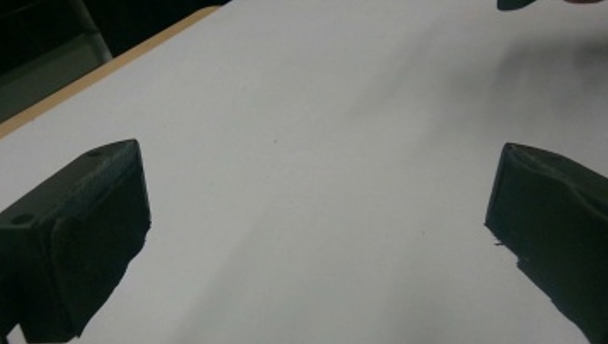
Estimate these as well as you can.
Q: closest to cam between the spot at (201, 230) and the spot at (428, 79)?
A: That would be the spot at (201, 230).
Q: For this photo, is the spot at (355, 2) or the spot at (430, 84) closer to the camera?
A: The spot at (430, 84), I think.
Q: what's the real distance the spot at (355, 2) to the spot at (162, 239)
Measure in centimetres.
A: They're about 42.4 centimetres apart.
Q: please estimate depth for the spot at (94, 118)
Measure in centimetres.
A: Somewhere near 36.9 centimetres.
Q: The spot at (162, 239) is less than 12 centimetres from camera, true?
A: No
Q: Distance of the spot at (440, 38) from the lens, in centimetres?
A: Looks like 38.5 centimetres.
